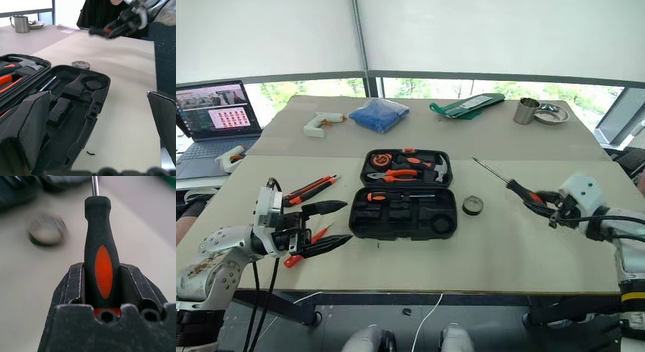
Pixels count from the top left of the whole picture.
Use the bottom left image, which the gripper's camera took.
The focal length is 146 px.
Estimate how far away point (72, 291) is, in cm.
6.5
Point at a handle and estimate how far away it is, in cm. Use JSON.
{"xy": [100, 268], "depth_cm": 8.6}
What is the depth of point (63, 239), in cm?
20.4
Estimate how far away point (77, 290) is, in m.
0.065
